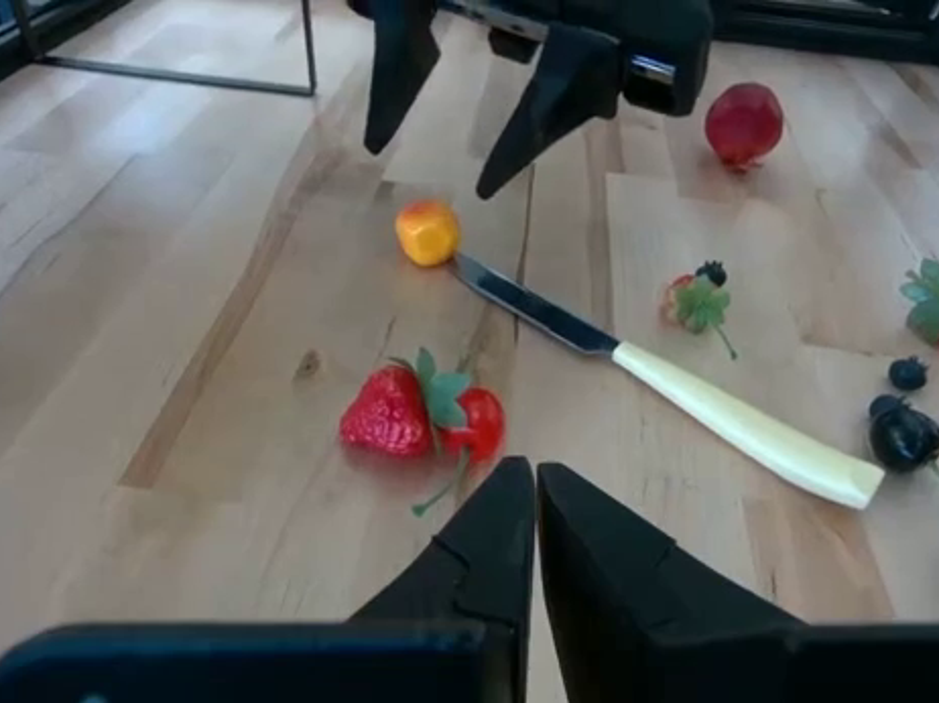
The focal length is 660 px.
A card covers exactly one half of the image, left or right. Which half must it be if the dark cherry @ (x=901, y=431) is showing? Left
If your eyes travel up the frame, which of the dark cherry @ (x=901, y=431) or the round dark-red pomegranate is the final one they meet? The round dark-red pomegranate
Is the statement 'the round dark-red pomegranate is to the left of the gripper, as the camera sees it' true or false? False
First claim: the dark cherry @ (x=901, y=431) is not nearer the camera than the round dark-red pomegranate. Second claim: the round dark-red pomegranate is not nearer the camera than the dark cherry @ (x=901, y=431). Which is accurate, the first claim or the second claim? The second claim
If this photo were printed across a two-page spread, which page would the round dark-red pomegranate be on, right or left? Right
